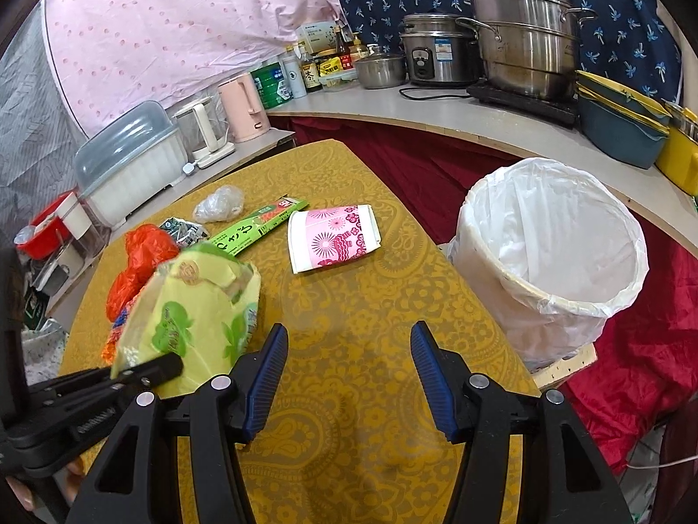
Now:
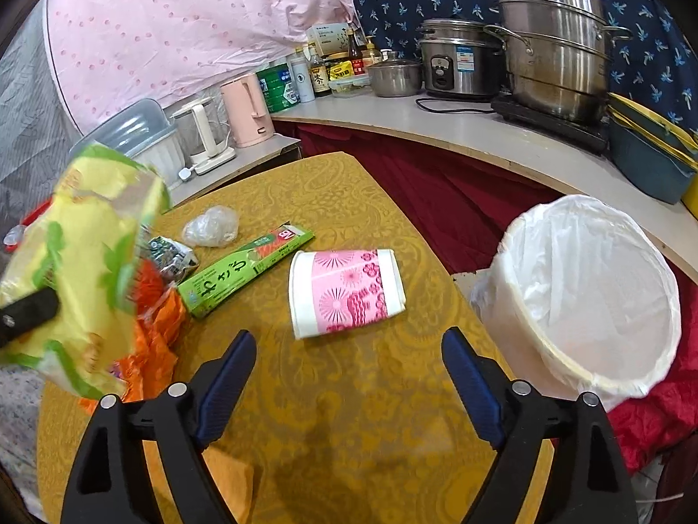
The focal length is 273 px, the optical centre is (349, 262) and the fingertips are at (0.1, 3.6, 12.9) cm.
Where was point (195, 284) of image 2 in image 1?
[209, 246]
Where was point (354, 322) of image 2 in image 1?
[339, 257]
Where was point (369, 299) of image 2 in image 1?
[351, 239]
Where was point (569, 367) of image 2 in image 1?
[527, 289]
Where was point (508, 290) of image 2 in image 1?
[468, 231]
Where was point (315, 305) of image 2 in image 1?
[308, 247]
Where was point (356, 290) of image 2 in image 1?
[340, 233]
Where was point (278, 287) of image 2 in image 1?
[279, 244]
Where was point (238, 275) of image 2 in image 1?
[246, 236]
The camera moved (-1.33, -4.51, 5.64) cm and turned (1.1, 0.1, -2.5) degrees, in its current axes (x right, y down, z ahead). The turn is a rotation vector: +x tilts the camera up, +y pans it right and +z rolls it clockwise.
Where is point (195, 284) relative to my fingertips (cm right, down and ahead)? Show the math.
Match in image 1: (209, 246)
Lens distortion: too large to triangulate
Depth by eye ~ 25.9 cm
Right of the camera ~ -16.5 cm
Down from the camera ~ 2.4 cm
From the fingertips = (right, down, depth) - fingertips = (-16.5, 2.4, 25.9) - (0.1, 3.6, 12.9) = (-16.6, -1.2, 13.0) cm
Between the fingers? no
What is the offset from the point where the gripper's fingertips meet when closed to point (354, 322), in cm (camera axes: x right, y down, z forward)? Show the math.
Match in image 1: (339, 257)
Lens distortion: small
Without the rotation = (339, 257) rotated by (-1.1, -0.1, 2.5) degrees = (339, 262)
Shift in y = 262 - 322 = -60 px
Pixels from centre = 262 - 262 = 0 px
Depth = (focal length * move down - pixels from centre * move ahead) / shift = (273 * (-4.51) - 0 * 5.64) / (-60) = (-1231.23 - 0) / (-60) = -1231.23 / (-60) = 20.5 cm
Right of the camera = (x - centre x) * depth / focal length = (354 - 349) * 20.5 / 273 = 0.4 cm
Down from the camera = (y - centre y) * depth / focal length = (322 - 262) * 20.5 / 273 = 4.5 cm
From the fingertips = (right, down, depth) - fingertips = (0.4, 4.5, 20.5) - (0.1, 3.6, 12.9) = (0.3, 0.9, 7.6) cm
Between the fingers? no
